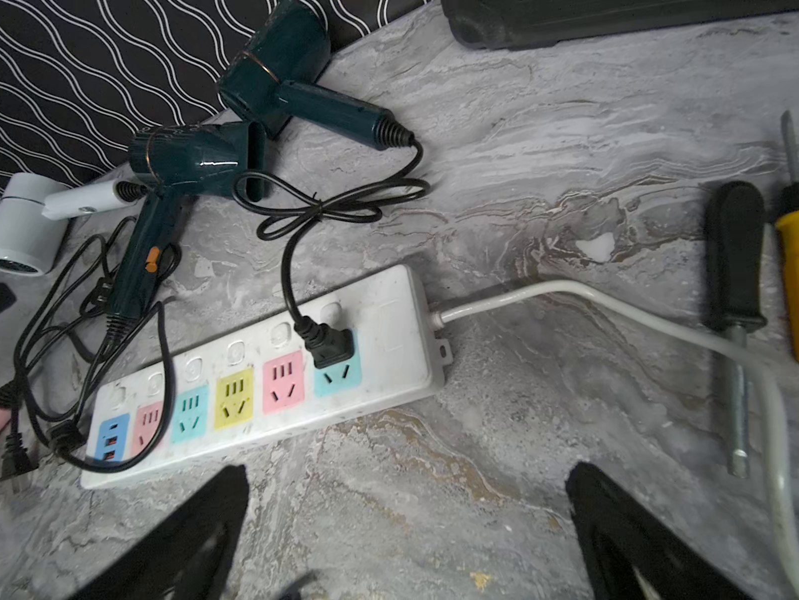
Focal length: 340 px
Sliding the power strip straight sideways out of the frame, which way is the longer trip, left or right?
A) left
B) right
B) right
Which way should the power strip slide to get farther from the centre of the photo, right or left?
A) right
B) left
B) left
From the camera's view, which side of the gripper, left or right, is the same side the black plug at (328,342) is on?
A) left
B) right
A) left
